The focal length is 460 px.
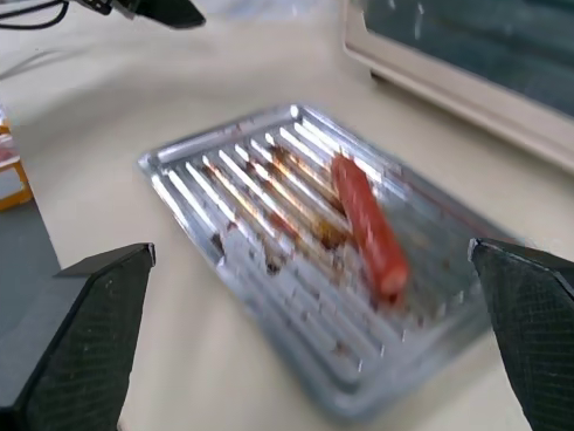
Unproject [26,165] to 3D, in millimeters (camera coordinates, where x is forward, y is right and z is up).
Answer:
(346, -195, 37)

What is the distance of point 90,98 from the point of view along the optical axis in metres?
0.42

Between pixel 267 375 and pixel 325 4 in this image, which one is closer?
pixel 267 375

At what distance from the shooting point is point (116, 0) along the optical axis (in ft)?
1.26

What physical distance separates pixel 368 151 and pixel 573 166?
0.424 feet

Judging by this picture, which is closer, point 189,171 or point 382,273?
point 382,273

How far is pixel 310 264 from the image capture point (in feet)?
0.81

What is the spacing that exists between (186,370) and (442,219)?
165mm

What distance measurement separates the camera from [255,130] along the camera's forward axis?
35.6 cm

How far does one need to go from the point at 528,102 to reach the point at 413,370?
200 mm

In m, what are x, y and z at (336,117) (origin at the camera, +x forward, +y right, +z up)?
(0.371, 0.040, 0.078)

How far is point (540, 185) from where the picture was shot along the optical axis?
0.30 m

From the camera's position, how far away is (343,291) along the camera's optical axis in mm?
231

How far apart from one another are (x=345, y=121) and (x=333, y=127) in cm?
2.0

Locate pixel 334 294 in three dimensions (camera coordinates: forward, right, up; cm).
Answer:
(23.0, 2.4, -3.9)

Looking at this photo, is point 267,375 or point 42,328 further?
point 267,375

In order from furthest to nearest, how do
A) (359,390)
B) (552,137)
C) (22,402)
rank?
1. (552,137)
2. (359,390)
3. (22,402)

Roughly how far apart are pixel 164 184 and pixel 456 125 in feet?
0.75

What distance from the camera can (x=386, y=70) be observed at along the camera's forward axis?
395mm

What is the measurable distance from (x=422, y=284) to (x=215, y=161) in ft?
0.55

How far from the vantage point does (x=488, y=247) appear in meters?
0.10

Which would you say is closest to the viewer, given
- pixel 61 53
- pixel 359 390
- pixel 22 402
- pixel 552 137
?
pixel 22 402

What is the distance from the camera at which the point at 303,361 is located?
203 millimetres
